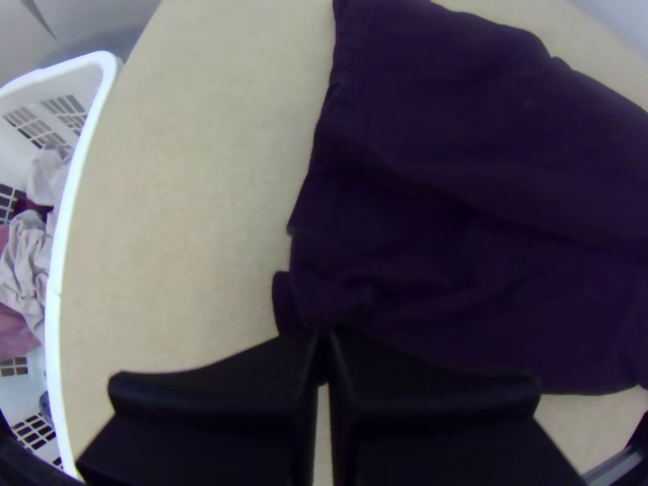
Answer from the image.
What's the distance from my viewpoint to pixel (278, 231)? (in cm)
17.1 centimeters
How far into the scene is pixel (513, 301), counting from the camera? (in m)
0.139 meters
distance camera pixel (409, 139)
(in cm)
15.1 centimeters
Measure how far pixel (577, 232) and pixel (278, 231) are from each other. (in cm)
17.5 centimeters
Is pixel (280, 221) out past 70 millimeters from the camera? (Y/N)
Y
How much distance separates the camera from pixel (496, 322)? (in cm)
13.8 centimeters
